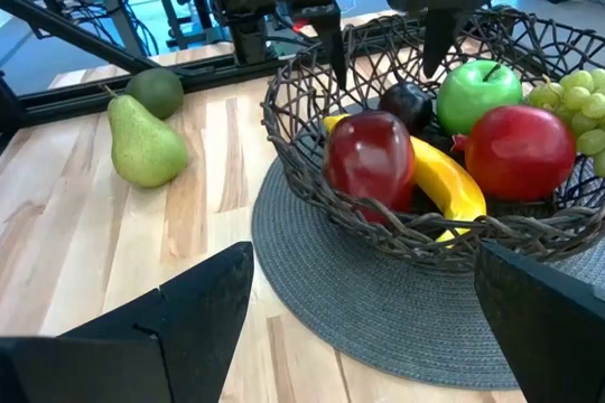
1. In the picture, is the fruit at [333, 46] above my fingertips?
Yes.
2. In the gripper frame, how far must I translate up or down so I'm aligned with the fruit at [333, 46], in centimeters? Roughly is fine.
Just 7 cm up.
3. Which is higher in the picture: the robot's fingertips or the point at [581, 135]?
The point at [581, 135] is higher in the picture.
